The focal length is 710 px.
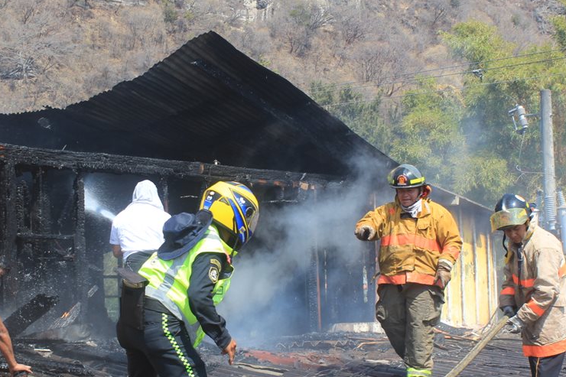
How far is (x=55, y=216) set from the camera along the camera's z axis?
1148 centimetres

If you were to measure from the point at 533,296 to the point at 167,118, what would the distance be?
7894mm

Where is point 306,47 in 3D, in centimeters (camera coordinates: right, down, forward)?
(154, -930, 4724)

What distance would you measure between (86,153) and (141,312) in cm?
697

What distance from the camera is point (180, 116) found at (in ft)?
39.0

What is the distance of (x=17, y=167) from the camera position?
383 inches

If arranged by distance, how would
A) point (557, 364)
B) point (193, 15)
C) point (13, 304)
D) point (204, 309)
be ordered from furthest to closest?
point (193, 15), point (13, 304), point (557, 364), point (204, 309)

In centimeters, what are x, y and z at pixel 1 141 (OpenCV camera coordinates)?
(-460, -77, 1160)

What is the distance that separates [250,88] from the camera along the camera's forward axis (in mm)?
11014

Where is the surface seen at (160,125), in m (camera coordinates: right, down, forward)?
(-2.12, -1.08, 12.28)

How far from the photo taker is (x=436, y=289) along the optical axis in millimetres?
6395

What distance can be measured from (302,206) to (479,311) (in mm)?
7749

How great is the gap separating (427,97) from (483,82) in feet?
8.55

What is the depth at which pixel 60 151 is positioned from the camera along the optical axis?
9.84m

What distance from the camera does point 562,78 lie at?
1180 inches

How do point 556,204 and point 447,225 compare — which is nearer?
point 447,225

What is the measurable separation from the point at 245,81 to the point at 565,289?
6473 millimetres

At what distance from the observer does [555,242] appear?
542 cm

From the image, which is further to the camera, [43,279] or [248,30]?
[248,30]

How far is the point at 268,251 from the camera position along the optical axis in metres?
13.6

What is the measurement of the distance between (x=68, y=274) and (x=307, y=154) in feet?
17.0

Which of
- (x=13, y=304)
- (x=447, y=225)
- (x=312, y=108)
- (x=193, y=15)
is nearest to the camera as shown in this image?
(x=447, y=225)

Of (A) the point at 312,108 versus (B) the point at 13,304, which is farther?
(A) the point at 312,108
